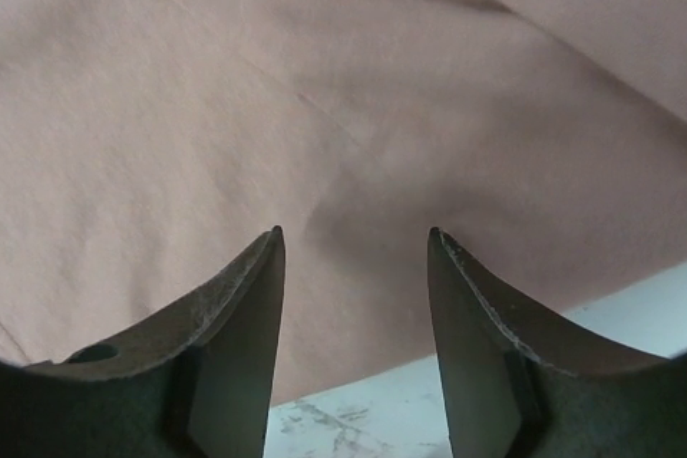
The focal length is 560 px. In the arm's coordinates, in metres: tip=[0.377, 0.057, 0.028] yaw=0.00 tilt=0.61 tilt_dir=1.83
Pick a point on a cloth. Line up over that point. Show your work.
Cloth: at (534, 40)
Spot straight below the gripper: (363, 229)
Error right in the picture ≈ 0.043 m
Error up in the picture ≈ 0.053 m
Picture right, in the arm's axes = (cos(yaw), sin(yaw)) = (cos(0.00), sin(0.00)) = (1.000, 0.000)
Picture up, in the arm's axes = (-sin(yaw), cos(yaw)) = (0.000, 1.000)
Move = error right · picture right + error up · picture up = 0.043 · (1.000, 0.000) + 0.053 · (0.000, 1.000) = (0.043, 0.053) m
New position = tip + move = (0.377, 0.057) + (0.043, 0.053) = (0.420, 0.110) m
Distance to move = √(0.043² + 0.053²) = 0.068 m
Lined up before the move (within 0.02 m)? 0.068 ≥ 0.02, so no
